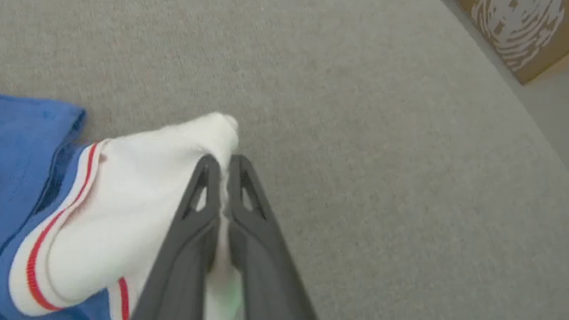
the spot at pixel [369, 19] depth (cm):
28.3
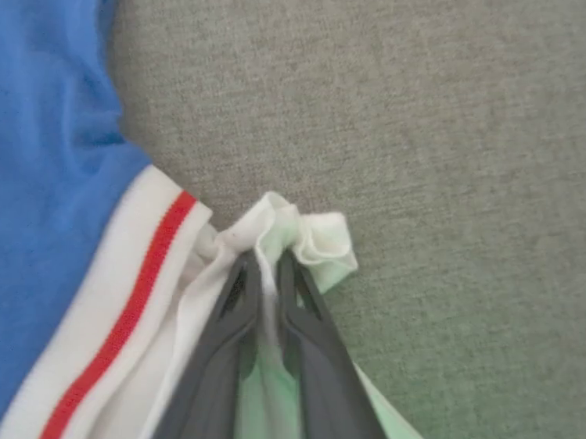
the spot at pixel [402, 272] depth (cm):
10.3
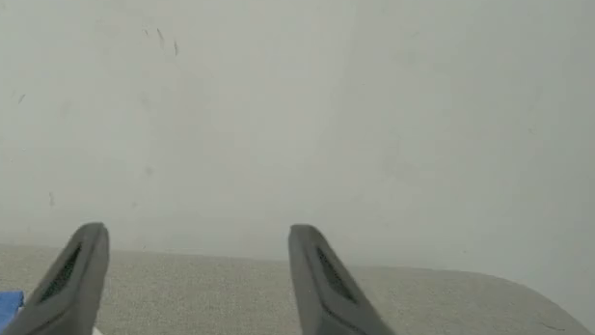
the spot at pixel [11, 70] depth (cm):
49.2
